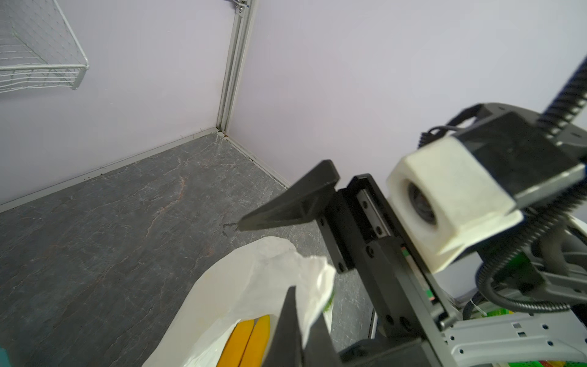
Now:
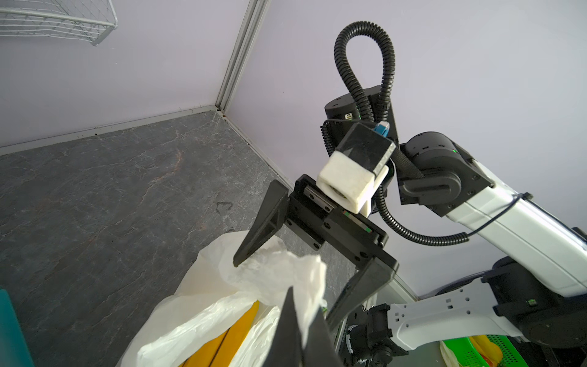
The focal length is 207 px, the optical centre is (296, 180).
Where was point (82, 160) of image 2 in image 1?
[88, 201]
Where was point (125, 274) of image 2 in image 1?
[133, 313]
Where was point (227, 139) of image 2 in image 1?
[229, 158]
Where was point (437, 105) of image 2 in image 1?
[443, 88]
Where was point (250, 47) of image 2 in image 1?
[241, 65]
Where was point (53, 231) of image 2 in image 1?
[61, 277]
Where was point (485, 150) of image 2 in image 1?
hidden
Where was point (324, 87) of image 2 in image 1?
[319, 91]
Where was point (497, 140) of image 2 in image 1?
hidden
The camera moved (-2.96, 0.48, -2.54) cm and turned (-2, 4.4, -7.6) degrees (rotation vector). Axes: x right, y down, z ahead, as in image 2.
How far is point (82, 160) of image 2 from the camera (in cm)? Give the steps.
In image 1: (88, 201)
Lens distortion: small
Corrected for the turn = (88, 201) rotated by (2, -4.4, 7.6) degrees = (53, 164)
Shift in x = 53 − 82 = -29 px
Pixels from centre = 53 − 296 = -243 px
Depth = (focal length × move right − pixels from centre × move ahead) / shift = (207 × (-2.96) − (-243) × (-2.54)) / (-29) = (-612.72 − 617.22) / (-29) = -1229.94 / (-29) = 42.4 cm
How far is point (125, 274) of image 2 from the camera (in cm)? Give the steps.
In image 1: (133, 313)
Lens distortion: small, but non-square pixels can throw off triangulation
Estimated depth ≈ 35.6 cm
